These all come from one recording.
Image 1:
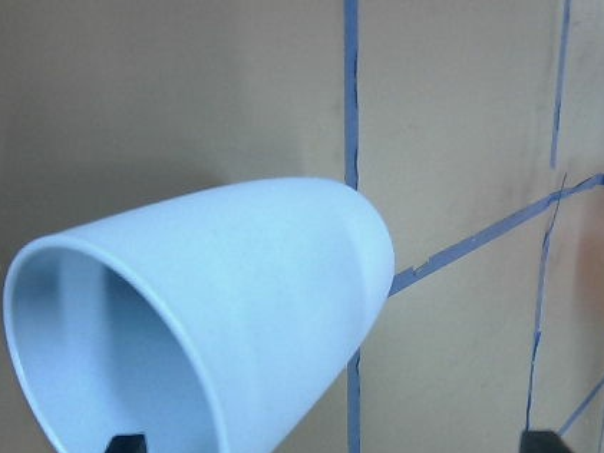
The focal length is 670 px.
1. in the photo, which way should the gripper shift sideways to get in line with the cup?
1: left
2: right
1
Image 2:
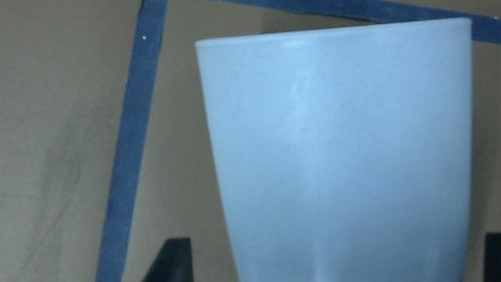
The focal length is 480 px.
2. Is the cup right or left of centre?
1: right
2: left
1
